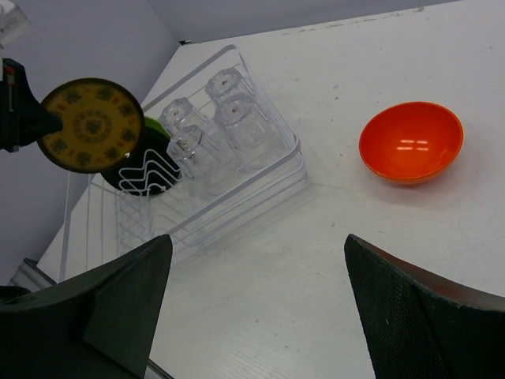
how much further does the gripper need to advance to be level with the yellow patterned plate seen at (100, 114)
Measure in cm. 30.0 centimeters
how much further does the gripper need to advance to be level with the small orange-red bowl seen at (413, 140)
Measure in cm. 22.4 centimeters
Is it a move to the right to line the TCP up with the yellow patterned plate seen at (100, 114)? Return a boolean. false
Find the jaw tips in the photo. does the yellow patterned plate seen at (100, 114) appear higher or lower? higher
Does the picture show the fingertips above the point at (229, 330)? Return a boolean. true
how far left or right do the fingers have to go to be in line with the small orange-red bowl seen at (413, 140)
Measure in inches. right by 7.8 inches
